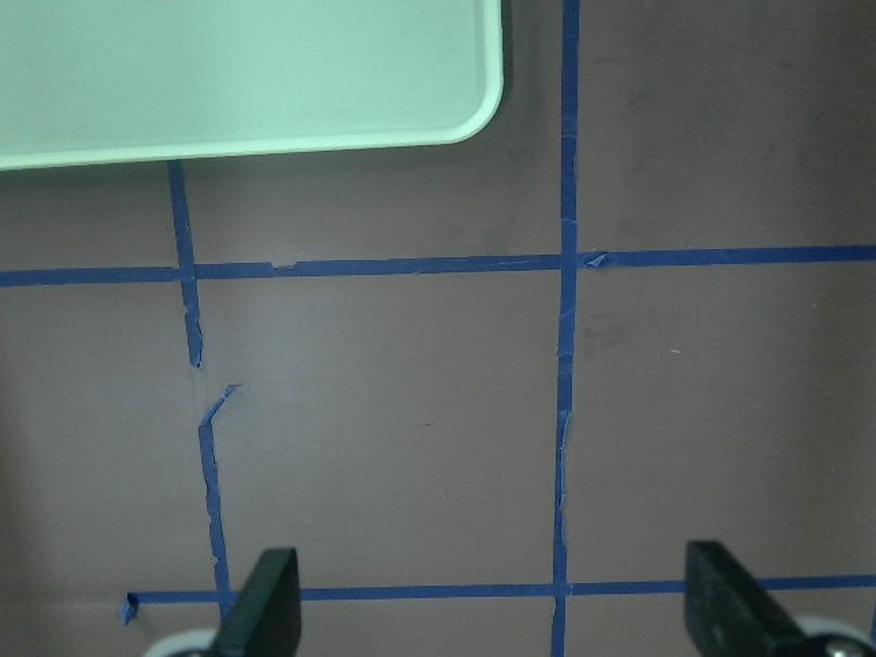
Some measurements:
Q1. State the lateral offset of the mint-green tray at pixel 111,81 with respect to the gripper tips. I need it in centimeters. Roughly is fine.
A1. left 21

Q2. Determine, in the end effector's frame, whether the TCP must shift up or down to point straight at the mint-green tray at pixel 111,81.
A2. up

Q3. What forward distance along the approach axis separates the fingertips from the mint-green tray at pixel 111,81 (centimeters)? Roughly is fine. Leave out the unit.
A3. 24

